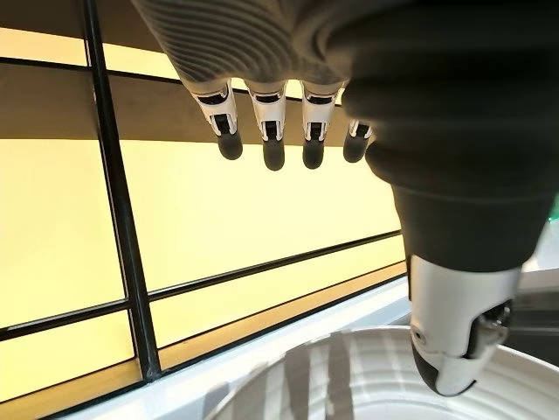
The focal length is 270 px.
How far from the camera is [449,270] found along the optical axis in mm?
69

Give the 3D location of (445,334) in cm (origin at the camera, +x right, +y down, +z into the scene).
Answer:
(4.7, 3.2, 8.0)

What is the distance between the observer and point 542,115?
4.6 cm

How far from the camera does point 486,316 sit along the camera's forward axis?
0.237ft

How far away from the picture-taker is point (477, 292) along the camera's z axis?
6.9cm

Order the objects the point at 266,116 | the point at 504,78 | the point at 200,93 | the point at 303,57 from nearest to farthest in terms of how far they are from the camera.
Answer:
the point at 504,78 → the point at 303,57 → the point at 200,93 → the point at 266,116

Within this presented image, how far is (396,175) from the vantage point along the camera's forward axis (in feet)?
0.21

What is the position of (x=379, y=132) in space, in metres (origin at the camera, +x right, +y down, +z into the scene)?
(0.021, -0.021, 0.063)

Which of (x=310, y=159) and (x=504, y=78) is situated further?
(x=310, y=159)

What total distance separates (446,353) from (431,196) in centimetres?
5.3

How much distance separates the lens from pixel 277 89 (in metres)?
0.11

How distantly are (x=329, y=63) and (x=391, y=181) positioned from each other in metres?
0.03

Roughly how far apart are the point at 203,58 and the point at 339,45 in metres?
0.04

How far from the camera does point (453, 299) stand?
0.239ft

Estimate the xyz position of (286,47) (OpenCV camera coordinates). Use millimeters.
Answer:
(0, -45, 70)

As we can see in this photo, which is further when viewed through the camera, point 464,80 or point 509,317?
point 509,317

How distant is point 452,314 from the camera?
7.6 cm

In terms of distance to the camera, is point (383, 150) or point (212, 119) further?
point (212, 119)

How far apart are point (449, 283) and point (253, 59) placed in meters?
0.08

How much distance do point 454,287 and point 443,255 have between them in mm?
10

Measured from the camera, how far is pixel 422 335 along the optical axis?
8.7 centimetres

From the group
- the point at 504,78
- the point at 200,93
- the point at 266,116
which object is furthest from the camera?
the point at 266,116
